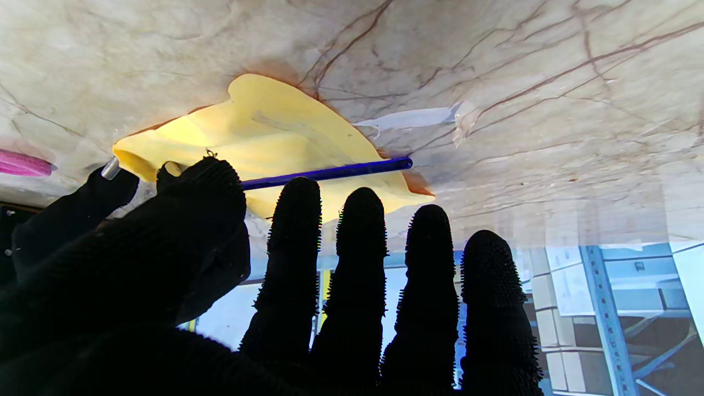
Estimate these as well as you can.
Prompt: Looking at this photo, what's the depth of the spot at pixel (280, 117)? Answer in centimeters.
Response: 13

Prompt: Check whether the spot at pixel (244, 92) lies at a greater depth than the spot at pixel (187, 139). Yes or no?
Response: No.

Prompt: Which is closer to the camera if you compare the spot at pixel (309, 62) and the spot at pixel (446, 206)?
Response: spot at pixel (309, 62)

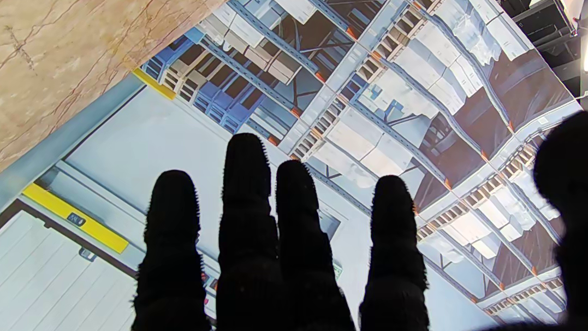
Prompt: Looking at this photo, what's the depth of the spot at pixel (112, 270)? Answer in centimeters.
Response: 41

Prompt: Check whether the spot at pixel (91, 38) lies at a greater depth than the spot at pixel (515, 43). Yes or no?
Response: No.

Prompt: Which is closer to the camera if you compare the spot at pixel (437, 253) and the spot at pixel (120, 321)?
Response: spot at pixel (120, 321)

